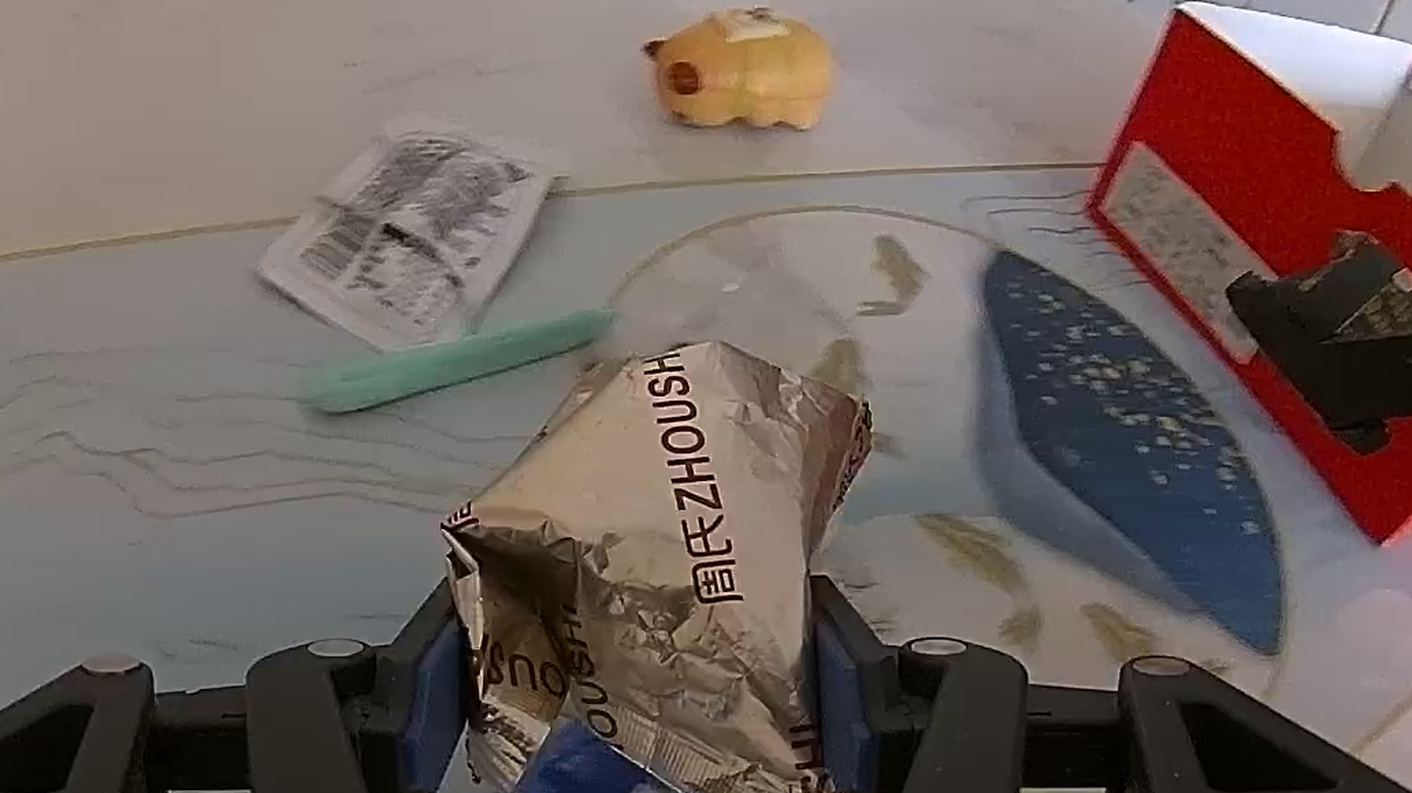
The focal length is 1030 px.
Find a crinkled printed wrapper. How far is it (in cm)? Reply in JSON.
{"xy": [628, 574], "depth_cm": 12.7}
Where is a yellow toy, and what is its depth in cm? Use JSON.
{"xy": [757, 69], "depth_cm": 38.5}
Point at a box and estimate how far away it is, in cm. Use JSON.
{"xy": [1274, 136], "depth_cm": 32.7}
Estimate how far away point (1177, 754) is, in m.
0.074
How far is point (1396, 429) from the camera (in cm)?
29.2
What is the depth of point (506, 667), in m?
0.128
